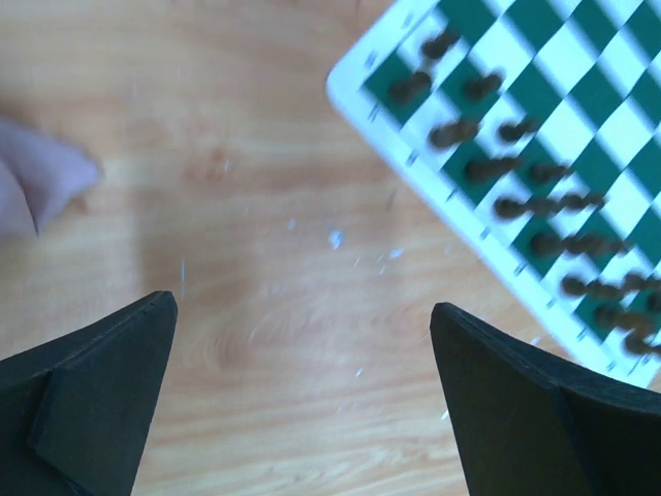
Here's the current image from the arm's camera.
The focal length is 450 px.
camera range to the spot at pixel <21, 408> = 0.07 metres
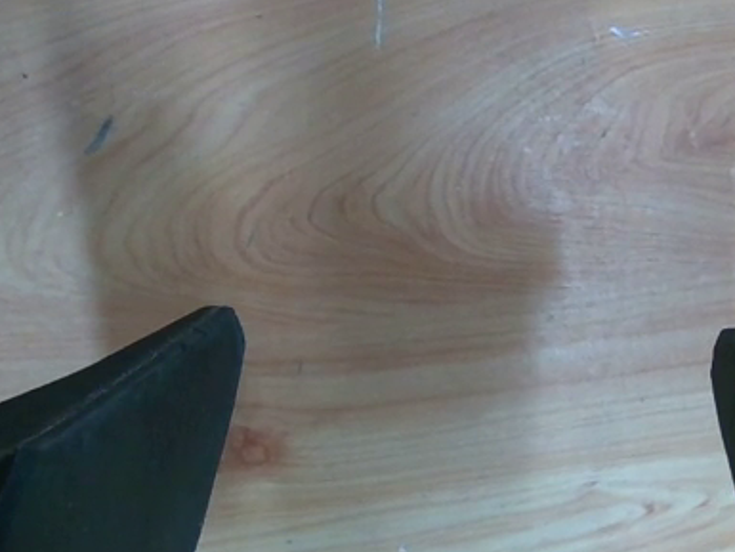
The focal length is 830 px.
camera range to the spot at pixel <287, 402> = 0.19 metres
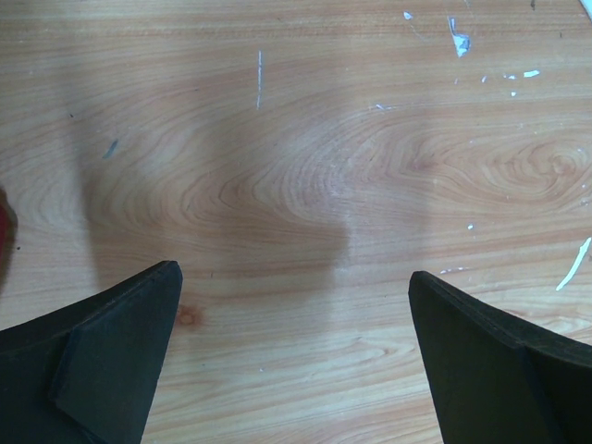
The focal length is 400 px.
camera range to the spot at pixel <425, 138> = 0.19 metres
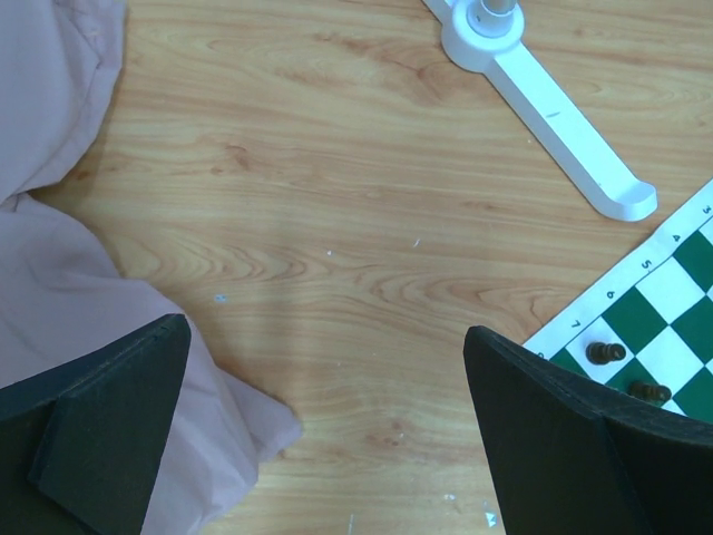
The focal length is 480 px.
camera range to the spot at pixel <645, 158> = 0.40 metres
